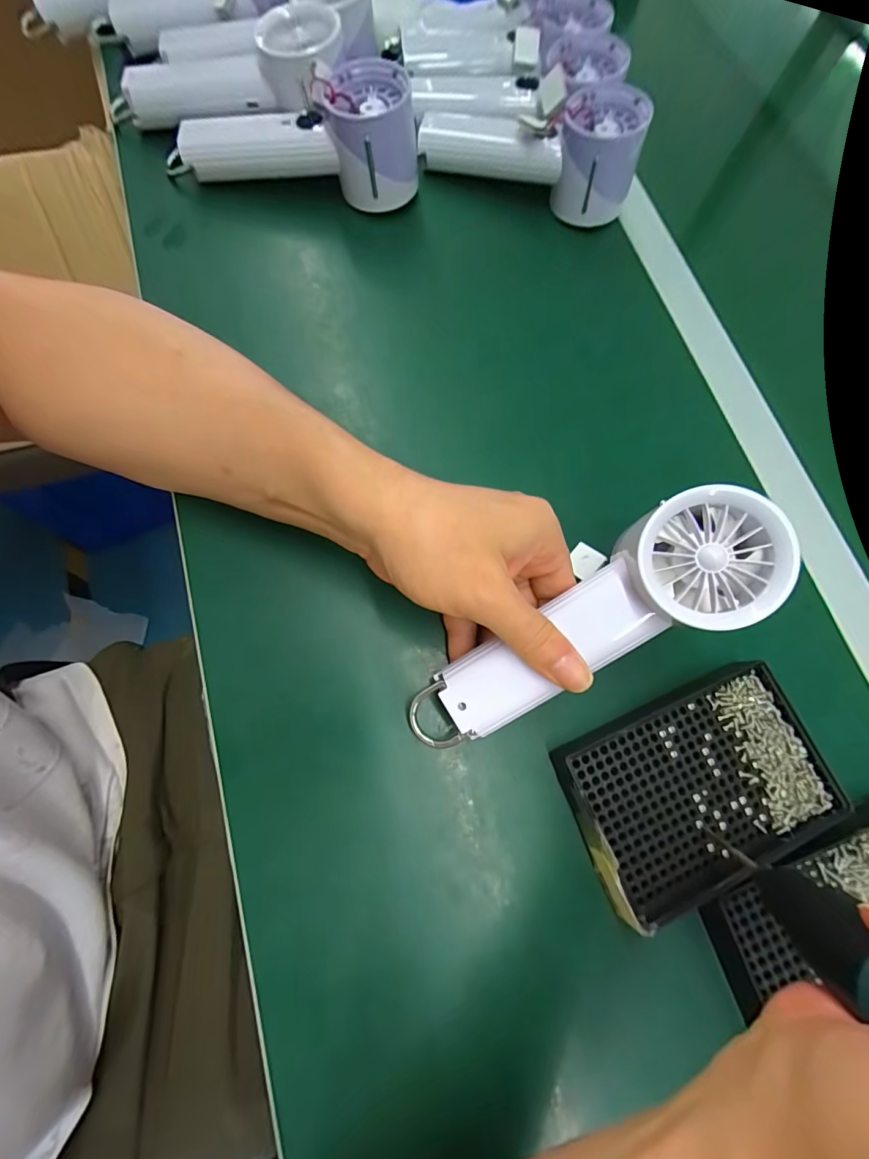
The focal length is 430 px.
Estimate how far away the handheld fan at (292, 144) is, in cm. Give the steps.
Endpoints: (177, 135), (417, 135)
Real span ≈ 18.0 cm
Apparent span = 417 − 177 = 240 px
Depth = focal length × real span / apparent span = 430 × 18.0 / 240 = 32.2 cm
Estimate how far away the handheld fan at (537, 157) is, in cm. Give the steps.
Endpoints: (418, 144), (644, 144)
Real span ≈ 17.8 cm
Apparent span = 644 − 418 = 226 px
Depth = focal length × real span / apparent span = 430 × 17.8 / 226 = 33.9 cm
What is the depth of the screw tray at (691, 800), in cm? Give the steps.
Endpoints: (587, 850), (810, 739)
Real span ≈ 13.7 cm
Apparent span = √((810 − 587)² + (850 − 739)²) = 249 px
Depth = focal length × real span / apparent span = 430 × 13.7 / 249 = 23.7 cm
